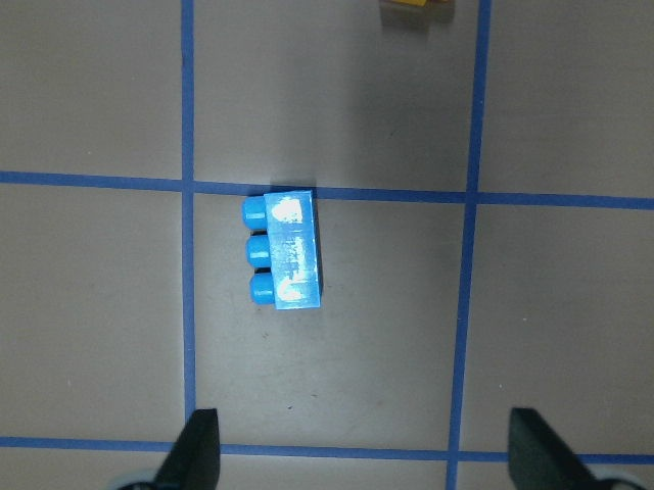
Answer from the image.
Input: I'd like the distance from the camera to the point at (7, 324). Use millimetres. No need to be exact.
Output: 413 mm
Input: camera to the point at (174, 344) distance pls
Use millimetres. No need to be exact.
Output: 418 mm
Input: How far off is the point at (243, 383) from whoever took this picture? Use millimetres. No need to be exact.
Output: 423 mm
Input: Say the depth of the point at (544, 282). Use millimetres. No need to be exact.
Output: 414 mm
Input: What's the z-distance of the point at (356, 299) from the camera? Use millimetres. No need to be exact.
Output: 414 mm
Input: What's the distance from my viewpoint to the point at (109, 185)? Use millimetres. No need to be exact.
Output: 397 mm
